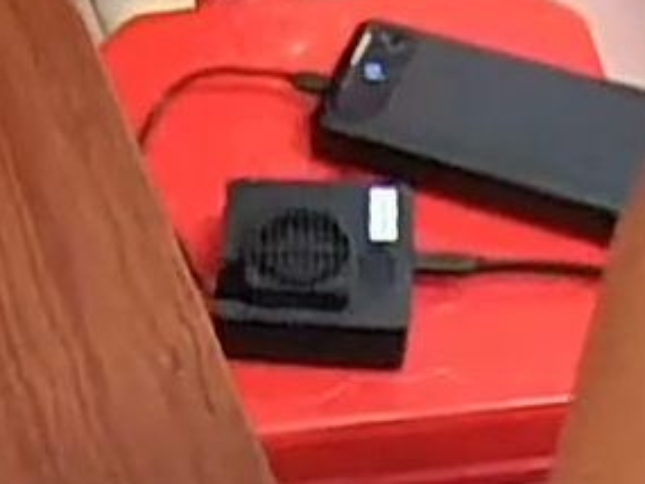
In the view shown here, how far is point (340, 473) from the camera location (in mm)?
640

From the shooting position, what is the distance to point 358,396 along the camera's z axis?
2.076ft

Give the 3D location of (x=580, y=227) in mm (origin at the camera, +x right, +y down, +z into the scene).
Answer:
(105, -6, 676)

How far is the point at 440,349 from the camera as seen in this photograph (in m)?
0.645

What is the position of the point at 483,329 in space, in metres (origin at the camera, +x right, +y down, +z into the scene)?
(0.064, 0.035, 0.652)

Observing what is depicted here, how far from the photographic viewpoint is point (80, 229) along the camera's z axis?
0.353 metres

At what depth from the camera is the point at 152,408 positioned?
32.5 centimetres

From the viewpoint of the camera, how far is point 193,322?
1.112 feet

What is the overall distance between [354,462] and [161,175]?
159 mm

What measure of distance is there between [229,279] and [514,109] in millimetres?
163

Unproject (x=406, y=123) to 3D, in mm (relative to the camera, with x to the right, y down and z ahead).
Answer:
(35, -51, 693)

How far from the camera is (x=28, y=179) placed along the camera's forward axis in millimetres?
358

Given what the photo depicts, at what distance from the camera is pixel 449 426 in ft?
2.097

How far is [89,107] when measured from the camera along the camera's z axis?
0.374m

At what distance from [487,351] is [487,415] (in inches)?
1.00

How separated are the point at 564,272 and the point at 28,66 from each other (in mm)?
342
